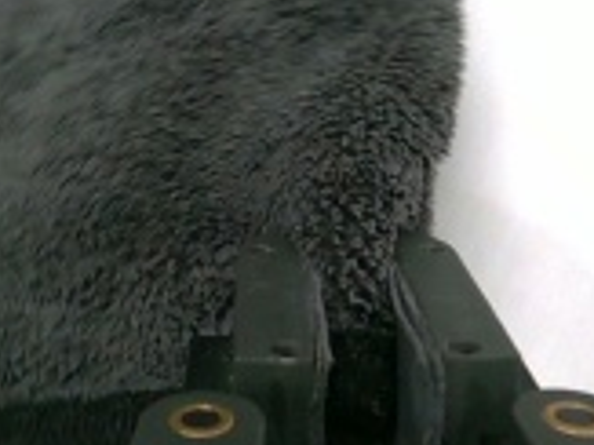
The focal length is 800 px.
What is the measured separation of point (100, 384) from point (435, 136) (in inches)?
2.16

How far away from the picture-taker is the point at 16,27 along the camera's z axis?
15.2cm

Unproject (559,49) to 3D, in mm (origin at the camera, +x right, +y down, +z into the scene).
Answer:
(49, -32, 149)

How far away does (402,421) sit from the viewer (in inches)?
3.31

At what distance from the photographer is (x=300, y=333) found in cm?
7.8

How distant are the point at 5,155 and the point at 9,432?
5.1 cm

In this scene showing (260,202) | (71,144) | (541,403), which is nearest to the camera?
(541,403)

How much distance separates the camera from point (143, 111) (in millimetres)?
128

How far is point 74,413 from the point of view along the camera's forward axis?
0.097m

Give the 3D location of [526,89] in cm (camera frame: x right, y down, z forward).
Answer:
(4.2, -2.4, 14.7)

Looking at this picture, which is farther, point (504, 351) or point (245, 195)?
point (245, 195)

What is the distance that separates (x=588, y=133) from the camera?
14.1cm

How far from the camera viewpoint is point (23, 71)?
0.469 ft

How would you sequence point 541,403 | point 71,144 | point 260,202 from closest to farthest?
point 541,403, point 260,202, point 71,144

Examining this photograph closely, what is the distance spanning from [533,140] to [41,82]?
88 mm

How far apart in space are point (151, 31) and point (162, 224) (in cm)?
4.6

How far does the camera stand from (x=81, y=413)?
0.320 feet

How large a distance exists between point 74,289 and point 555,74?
3.72 inches

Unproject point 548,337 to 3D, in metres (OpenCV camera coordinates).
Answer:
(0.040, 0.018, 0.126)

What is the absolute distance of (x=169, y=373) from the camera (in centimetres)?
9.8

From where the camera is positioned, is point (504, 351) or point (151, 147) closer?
point (504, 351)

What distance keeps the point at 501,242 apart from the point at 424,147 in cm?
3.6

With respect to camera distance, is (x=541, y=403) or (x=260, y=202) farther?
(x=260, y=202)
